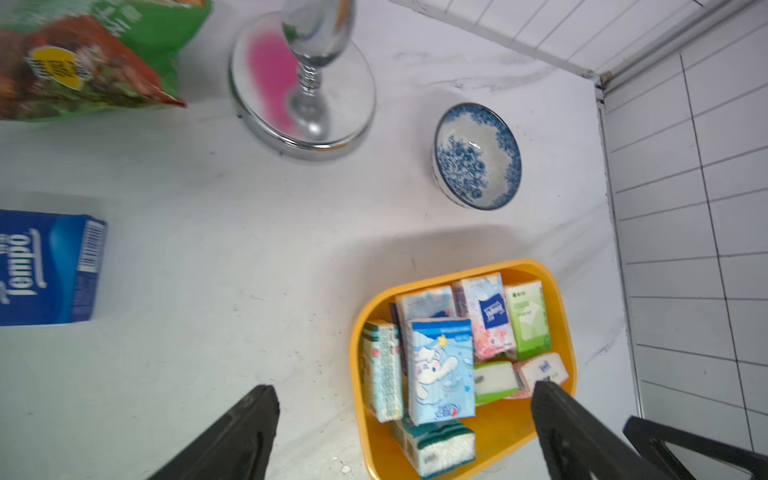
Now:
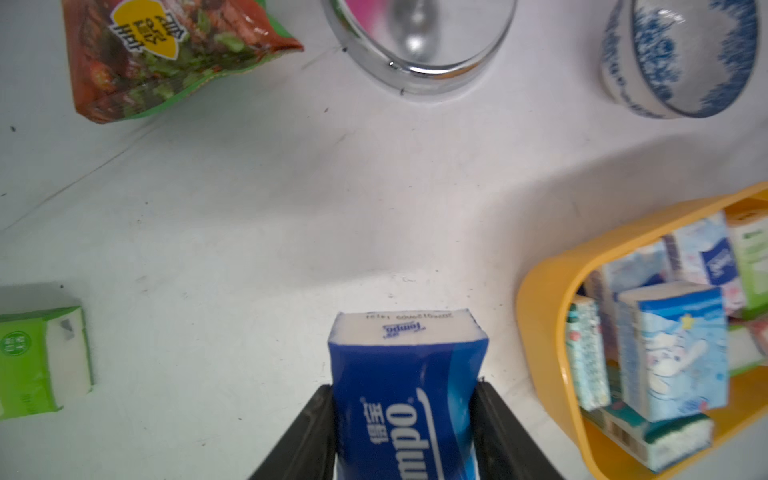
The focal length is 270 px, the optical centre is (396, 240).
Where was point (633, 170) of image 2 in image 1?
[457, 242]
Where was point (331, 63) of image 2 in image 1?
[226, 122]
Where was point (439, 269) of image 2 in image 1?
[287, 292]
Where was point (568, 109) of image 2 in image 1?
[409, 190]
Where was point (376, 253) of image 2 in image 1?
[231, 269]
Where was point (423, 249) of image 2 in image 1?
[275, 273]
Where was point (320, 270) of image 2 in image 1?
[173, 275]
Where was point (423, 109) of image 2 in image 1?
[295, 168]
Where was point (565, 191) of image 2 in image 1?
[403, 247]
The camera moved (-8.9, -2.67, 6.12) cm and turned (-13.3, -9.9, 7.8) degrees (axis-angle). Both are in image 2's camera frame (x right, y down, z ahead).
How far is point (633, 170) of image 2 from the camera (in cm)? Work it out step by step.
In image 1: (457, 242)
Lens distortion: small
Corrected for the turn = (457, 242) rotated by (13.3, 9.9, -7.8) degrees = (507, 164)
Parallax in x = 507 - 633 = -126 px
Pixels from centre = 507 - 396 = 111 px
Depth = (focal length * move right - pixels from centre * move ahead) / parallax = (270 * (-8.9) - 111 * 6.12) / (-126) = (-2403 - 679.32) / (-126) = -3082.32 / (-126) = 24.5 cm
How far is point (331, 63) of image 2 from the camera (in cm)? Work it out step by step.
In image 1: (226, 122)
Lens distortion: small, but non-square pixels can throw off triangulation
Depth ~ 19.1 cm
